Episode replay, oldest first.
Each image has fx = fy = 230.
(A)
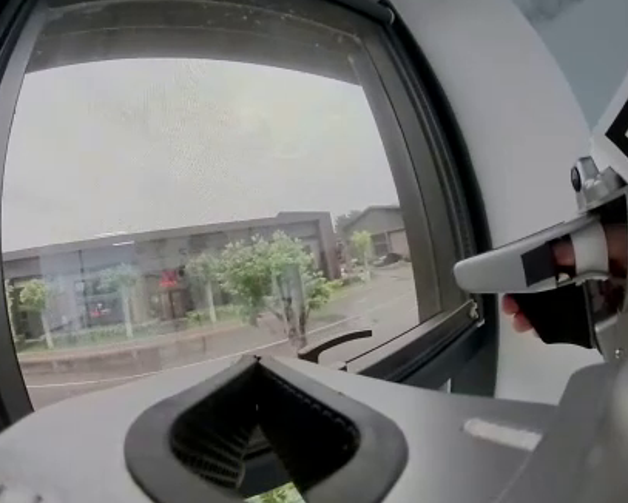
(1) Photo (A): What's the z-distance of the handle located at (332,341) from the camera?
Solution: 31.8 cm, roughly.
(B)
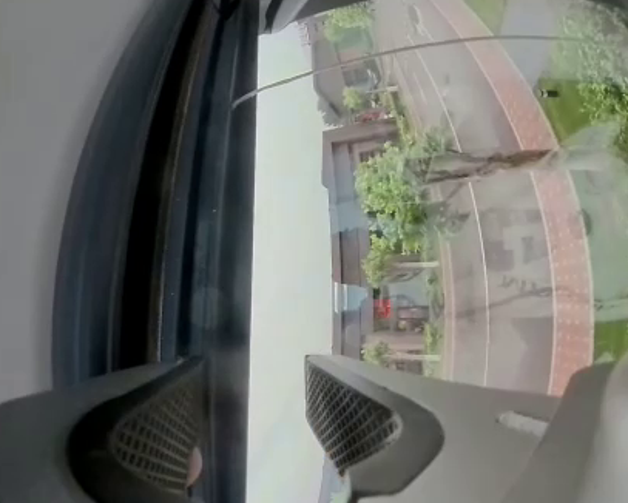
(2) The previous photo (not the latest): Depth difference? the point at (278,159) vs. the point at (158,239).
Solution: Roughly 10.0 cm.
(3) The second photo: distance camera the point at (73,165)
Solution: Roughly 12.9 cm.
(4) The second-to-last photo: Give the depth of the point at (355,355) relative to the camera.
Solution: Roughly 34.3 cm.
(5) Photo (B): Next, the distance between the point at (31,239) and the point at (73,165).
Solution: Approximately 7.9 cm.
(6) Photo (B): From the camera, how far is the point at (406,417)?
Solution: Its depth is about 5.5 cm.
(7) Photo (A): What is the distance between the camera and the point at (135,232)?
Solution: The depth is 22.0 cm.
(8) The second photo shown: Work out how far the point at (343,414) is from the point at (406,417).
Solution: Looks like 3.0 cm.
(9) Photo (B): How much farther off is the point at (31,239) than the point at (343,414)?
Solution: Roughly 2.0 cm.
